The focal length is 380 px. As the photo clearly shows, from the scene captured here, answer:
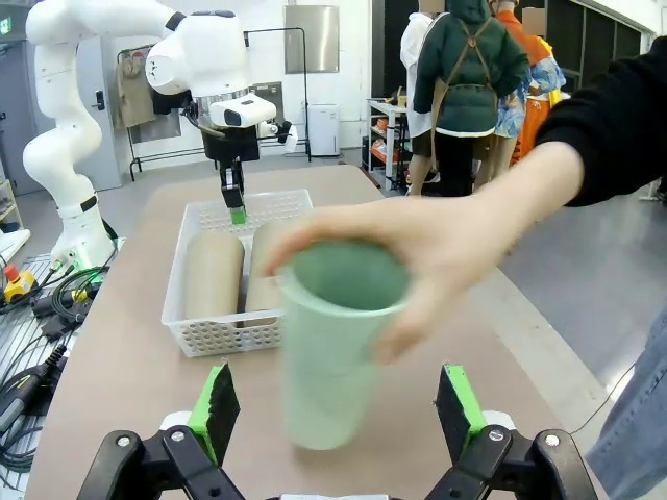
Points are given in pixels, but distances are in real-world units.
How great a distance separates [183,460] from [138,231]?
2.592 feet

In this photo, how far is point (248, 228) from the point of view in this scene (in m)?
0.653

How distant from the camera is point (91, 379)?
40.3 centimetres

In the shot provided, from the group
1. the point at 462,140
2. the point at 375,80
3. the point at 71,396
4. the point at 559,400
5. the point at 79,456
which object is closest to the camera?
the point at 79,456

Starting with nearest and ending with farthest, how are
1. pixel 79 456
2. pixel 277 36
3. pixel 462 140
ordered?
1. pixel 79 456
2. pixel 462 140
3. pixel 277 36

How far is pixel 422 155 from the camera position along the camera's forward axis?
91.75 inches

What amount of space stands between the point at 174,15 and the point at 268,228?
0.442 meters

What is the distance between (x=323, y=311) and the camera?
19.8cm

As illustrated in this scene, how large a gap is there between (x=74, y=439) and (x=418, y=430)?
0.383m

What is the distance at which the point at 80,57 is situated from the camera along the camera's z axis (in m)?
2.643

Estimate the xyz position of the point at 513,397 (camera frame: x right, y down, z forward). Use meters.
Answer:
(0.202, 0.150, 0.382)

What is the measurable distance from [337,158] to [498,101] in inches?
89.30

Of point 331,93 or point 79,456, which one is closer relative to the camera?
point 79,456

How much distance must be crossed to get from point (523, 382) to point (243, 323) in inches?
13.30

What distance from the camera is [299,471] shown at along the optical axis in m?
0.322

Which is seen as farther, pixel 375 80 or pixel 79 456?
pixel 375 80

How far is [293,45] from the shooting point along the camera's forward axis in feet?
11.224

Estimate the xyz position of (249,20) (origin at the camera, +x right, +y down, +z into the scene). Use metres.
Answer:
(-0.867, -2.470, 3.190)

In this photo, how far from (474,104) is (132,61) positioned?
3256 millimetres

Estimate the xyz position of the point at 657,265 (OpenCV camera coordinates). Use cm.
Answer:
(240.0, -0.5, 210.2)

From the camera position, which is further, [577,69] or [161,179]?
[577,69]

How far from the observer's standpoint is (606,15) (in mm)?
3422

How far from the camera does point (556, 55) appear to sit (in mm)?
3802
